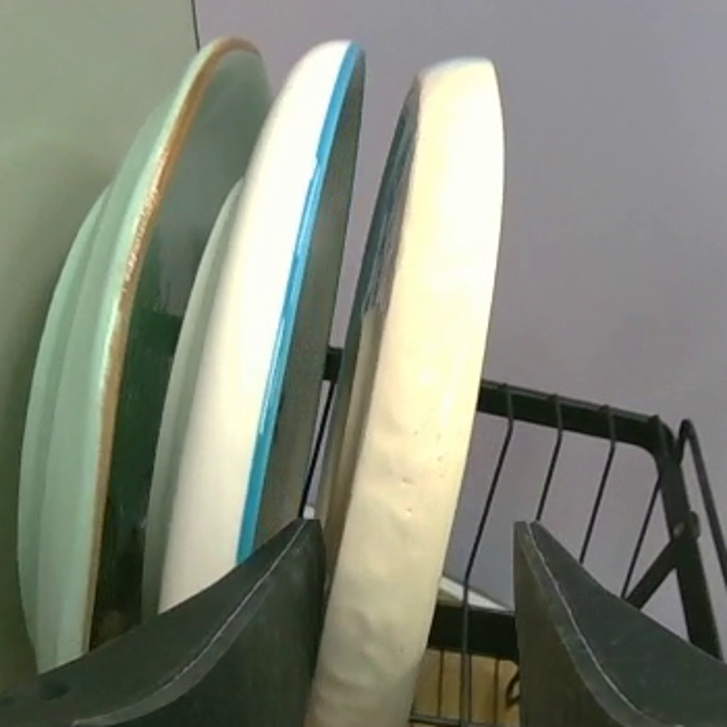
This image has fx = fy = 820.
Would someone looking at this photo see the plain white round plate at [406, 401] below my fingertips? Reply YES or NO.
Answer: NO
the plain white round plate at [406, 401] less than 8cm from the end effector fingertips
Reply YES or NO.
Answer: YES
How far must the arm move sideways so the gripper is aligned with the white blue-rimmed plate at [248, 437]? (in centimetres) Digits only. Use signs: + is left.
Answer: +2.4
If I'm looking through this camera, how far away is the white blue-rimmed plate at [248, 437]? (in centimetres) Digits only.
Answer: 12.4
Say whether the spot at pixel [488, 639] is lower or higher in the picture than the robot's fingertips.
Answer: lower
